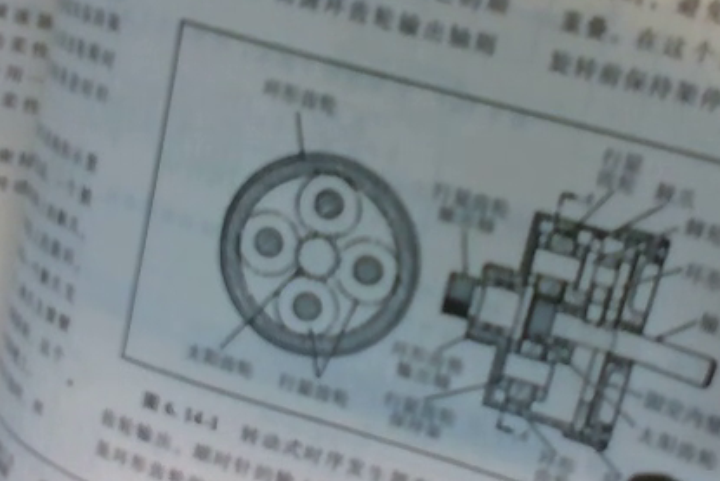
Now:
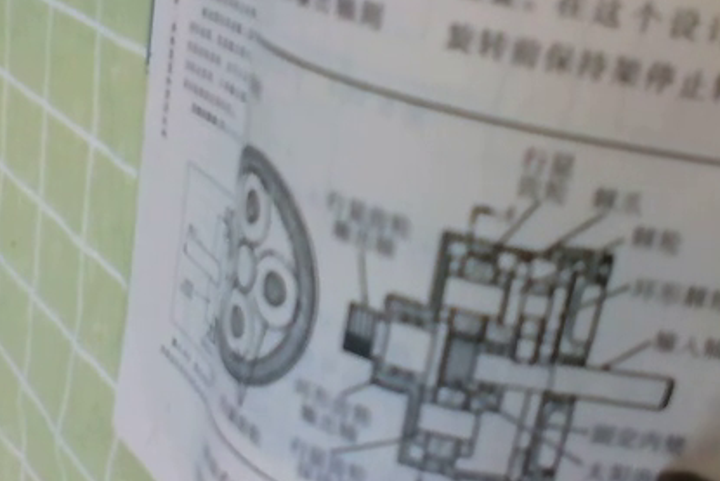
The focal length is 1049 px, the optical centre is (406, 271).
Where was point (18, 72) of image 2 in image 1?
out of view
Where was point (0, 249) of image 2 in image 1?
out of view
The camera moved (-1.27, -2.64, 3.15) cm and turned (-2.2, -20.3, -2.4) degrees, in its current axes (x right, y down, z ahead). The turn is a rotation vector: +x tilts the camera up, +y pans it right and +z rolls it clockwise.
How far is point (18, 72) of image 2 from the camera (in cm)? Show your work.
In image 1: out of view, so can't triangulate
Depth ≈ 43.3 cm
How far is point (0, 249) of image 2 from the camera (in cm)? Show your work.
In image 1: out of view, so can't triangulate
Depth ≈ 47.4 cm
